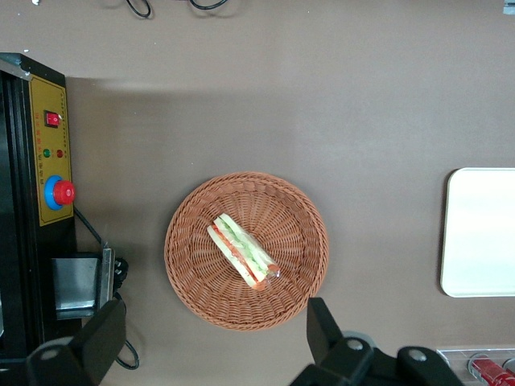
**If x runs from the photo's left edge rightward, is the red button @ (x=65, y=192)'s x minus the sandwich's x negative?**
yes

**If a robot sorting these two by position mixed up its rule and ordered them right-to-left instead of left-to-right, which comes first, the red button @ (x=65, y=192) or the sandwich?**
the sandwich

